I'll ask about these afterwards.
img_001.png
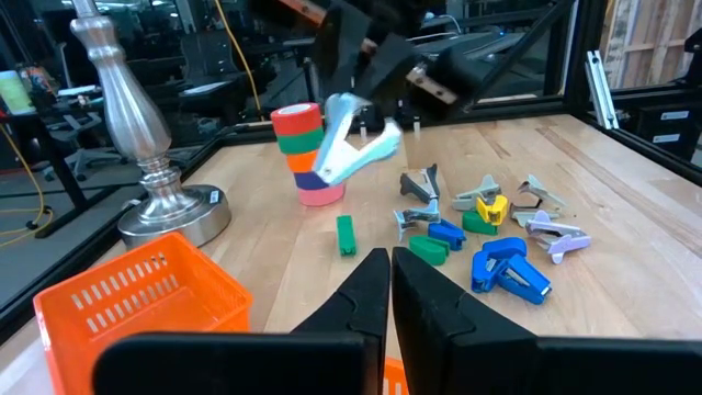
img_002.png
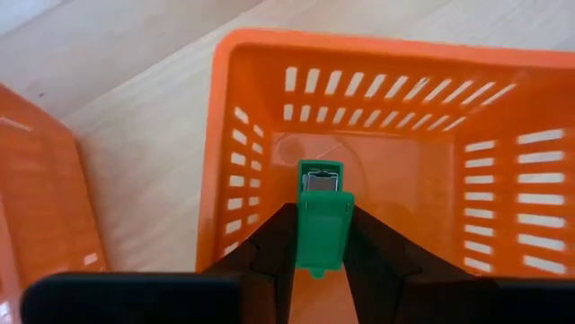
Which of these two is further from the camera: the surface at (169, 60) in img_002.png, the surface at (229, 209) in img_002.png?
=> surface at (169, 60) in img_002.png
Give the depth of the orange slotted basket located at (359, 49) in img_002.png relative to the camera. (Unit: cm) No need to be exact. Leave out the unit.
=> 8
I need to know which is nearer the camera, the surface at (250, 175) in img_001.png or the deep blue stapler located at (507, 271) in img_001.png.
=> deep blue stapler located at (507, 271) in img_001.png
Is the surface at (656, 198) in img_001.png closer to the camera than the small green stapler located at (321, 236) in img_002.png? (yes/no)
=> No.
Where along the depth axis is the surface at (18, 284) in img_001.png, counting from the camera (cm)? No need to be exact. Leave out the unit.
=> 189
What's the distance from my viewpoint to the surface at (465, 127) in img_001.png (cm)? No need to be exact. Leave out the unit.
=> 67
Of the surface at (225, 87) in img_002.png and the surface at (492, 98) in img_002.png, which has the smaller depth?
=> surface at (225, 87) in img_002.png
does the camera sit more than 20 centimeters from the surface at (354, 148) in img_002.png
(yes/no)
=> No.
